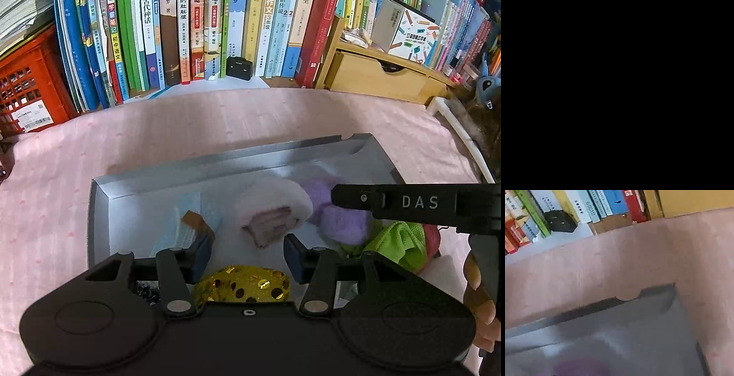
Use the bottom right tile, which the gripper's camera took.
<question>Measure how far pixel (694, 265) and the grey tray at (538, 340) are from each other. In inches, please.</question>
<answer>It comes to 6.4 inches.</answer>
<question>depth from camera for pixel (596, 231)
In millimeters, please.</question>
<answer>Approximately 334 millimeters.</answer>
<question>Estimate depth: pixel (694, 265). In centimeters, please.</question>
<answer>About 24.4 centimeters from the camera.</answer>
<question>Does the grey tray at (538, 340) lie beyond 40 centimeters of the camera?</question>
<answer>no</answer>
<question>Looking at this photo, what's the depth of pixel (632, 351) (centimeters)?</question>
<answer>Roughly 19.8 centimeters.</answer>
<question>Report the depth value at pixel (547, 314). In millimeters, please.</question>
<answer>It's about 256 millimeters away.</answer>
